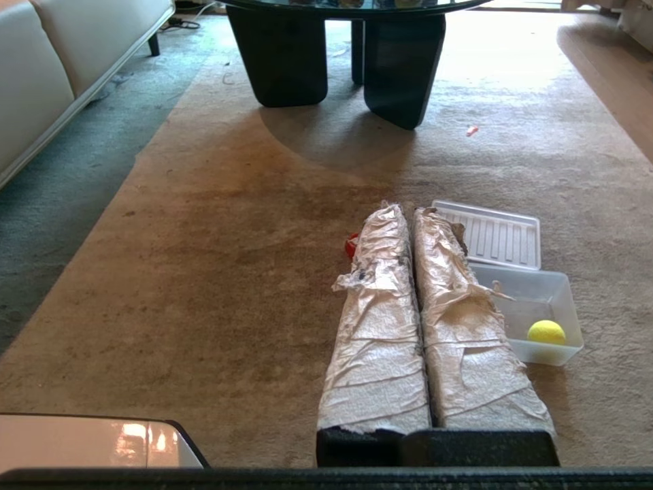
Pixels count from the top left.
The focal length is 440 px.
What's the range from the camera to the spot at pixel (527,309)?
Roughly 87.7 cm from the viewpoint.
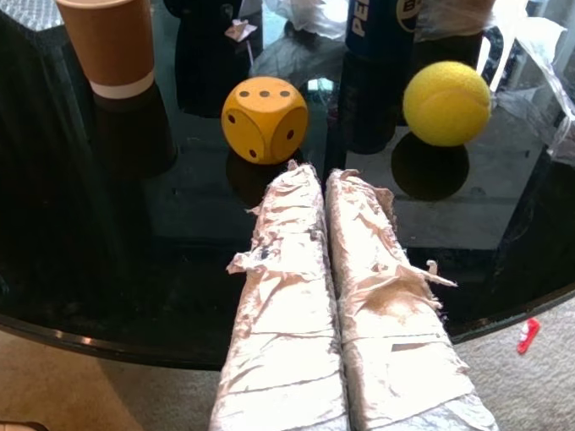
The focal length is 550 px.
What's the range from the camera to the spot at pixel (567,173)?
Roughly 43.1 cm from the viewpoint.
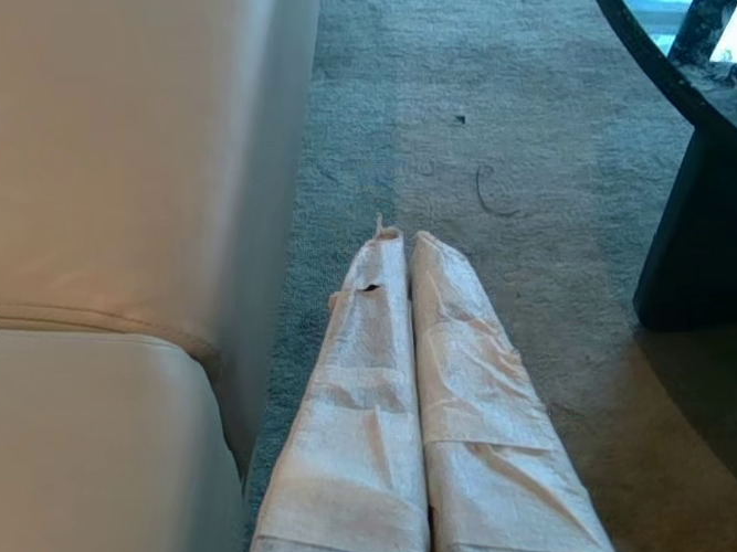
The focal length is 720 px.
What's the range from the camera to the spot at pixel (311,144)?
Roughly 104.1 cm from the viewpoint.
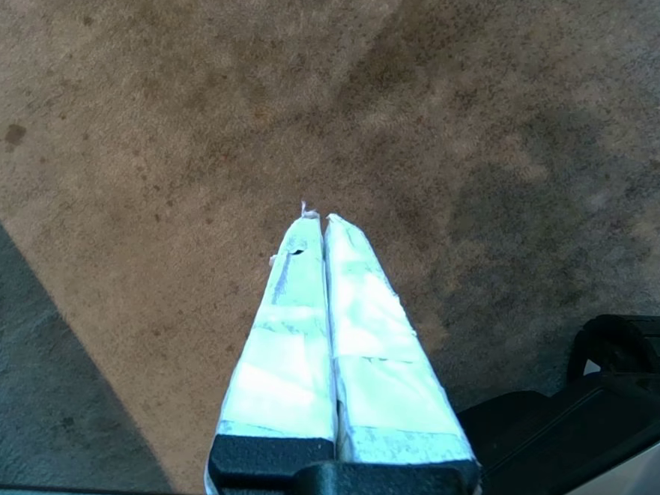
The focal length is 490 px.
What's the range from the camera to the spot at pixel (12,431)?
Roughly 52.6 cm from the viewpoint.
